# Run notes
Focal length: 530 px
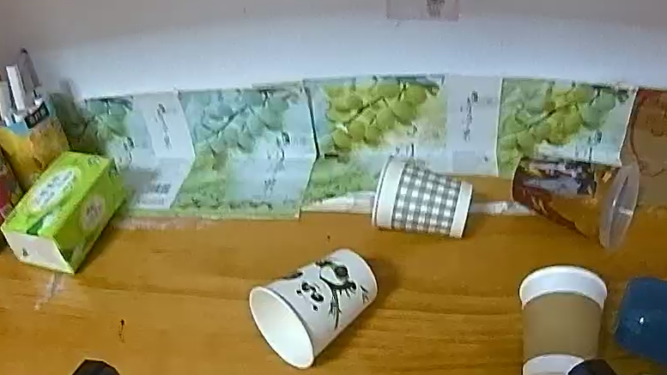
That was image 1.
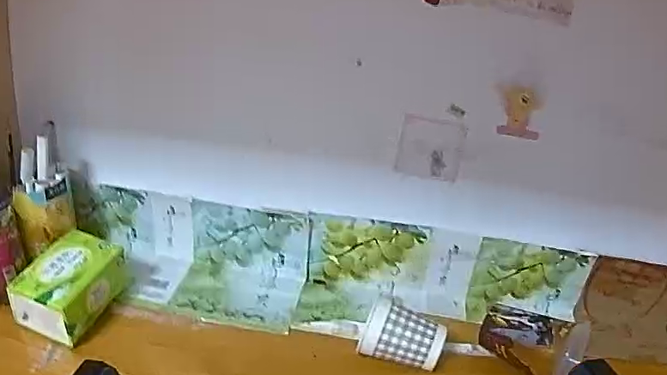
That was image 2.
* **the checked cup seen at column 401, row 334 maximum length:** 8.9 centimeters
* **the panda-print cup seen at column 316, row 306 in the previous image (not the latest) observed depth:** 38.1 centimeters
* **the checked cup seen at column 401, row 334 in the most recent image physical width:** 6.0 centimeters
